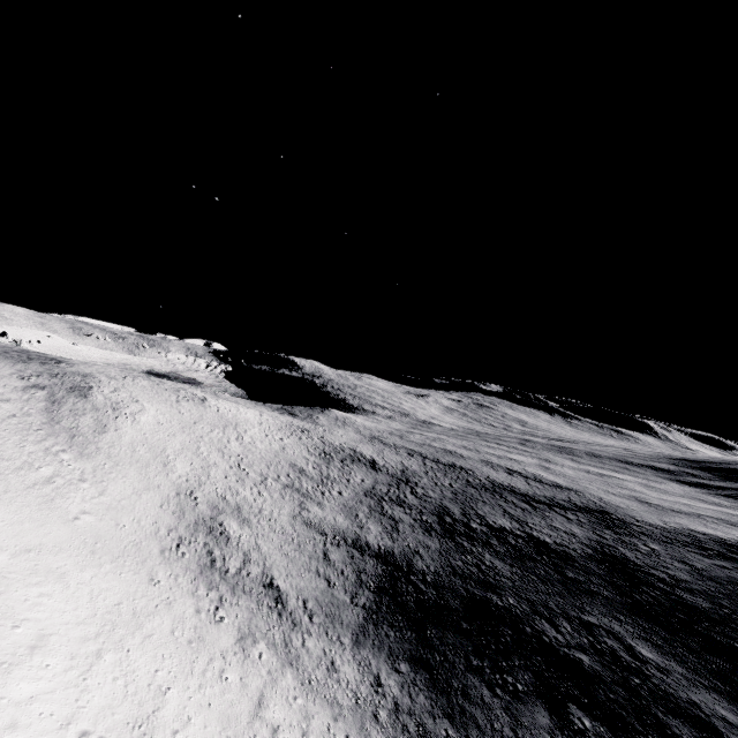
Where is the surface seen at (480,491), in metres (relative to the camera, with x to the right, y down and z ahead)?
(21.07, 23.26, 69.88)

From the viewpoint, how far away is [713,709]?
27656 mm

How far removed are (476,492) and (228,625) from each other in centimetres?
5060

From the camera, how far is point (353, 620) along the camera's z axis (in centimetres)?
3431

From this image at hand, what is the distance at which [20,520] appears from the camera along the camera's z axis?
27859mm

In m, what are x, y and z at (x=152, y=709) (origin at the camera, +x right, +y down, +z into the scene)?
(-11.37, 17.92, 19.41)

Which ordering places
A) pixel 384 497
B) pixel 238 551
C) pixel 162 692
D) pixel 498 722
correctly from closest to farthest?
pixel 162 692
pixel 498 722
pixel 238 551
pixel 384 497

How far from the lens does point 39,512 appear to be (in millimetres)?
29828

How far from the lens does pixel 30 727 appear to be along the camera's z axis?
50.6ft

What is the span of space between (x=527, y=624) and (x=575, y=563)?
1623 cm

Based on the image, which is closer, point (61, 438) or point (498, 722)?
point (498, 722)

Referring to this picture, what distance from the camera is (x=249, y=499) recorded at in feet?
155

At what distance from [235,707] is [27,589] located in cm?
1466

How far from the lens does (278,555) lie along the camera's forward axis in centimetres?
3962

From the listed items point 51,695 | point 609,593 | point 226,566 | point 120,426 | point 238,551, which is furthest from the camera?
point 120,426

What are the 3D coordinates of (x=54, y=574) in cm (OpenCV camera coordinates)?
(-2142, 1403, 2516)

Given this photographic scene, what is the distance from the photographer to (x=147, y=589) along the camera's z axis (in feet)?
94.7

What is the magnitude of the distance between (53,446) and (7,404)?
8.55m

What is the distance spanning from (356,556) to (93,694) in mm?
28375

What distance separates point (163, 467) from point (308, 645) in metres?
27.2

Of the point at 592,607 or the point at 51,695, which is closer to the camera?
the point at 51,695

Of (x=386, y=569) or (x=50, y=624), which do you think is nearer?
(x=50, y=624)

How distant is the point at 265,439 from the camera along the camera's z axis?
68.3 metres
